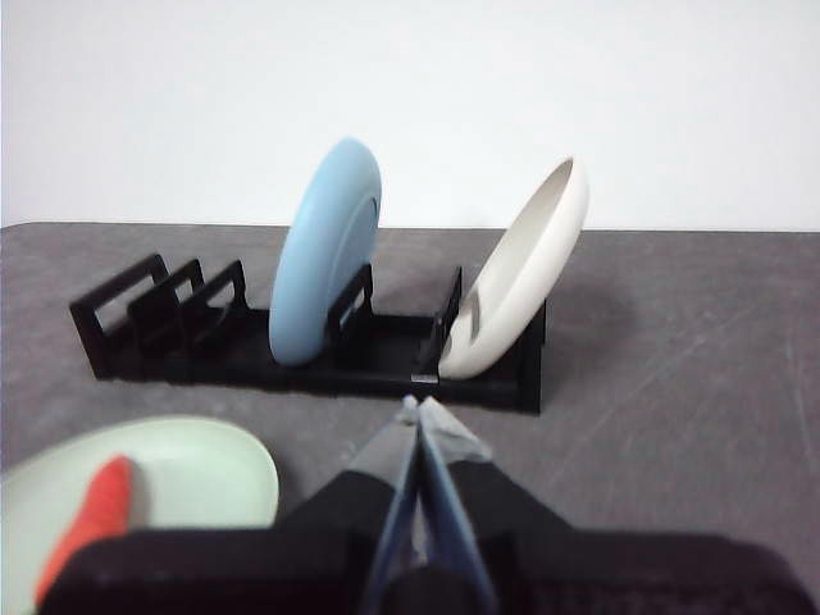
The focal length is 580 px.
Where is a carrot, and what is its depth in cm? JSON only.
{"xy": [100, 518], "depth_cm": 34.0}
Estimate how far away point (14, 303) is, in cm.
68.7
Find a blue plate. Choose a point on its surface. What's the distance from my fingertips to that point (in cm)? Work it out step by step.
Where the fingertips would meet: at (419, 417), depth ≈ 13.4 cm
Blue plate: at (331, 236), depth ≈ 40.8 cm
Forward = object depth - fingertip depth = 40.8 - 13.4 = 27.4 cm
Right of the fingertips ≈ -6.3 cm
Down from the fingertips ≈ -7.5 cm
Total distance = √(forward² + right² + down²) = √(27.4² + (-6.3)² + (-7.5)²) = 29.1 cm
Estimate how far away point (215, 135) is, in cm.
83.0
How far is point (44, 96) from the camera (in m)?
0.85
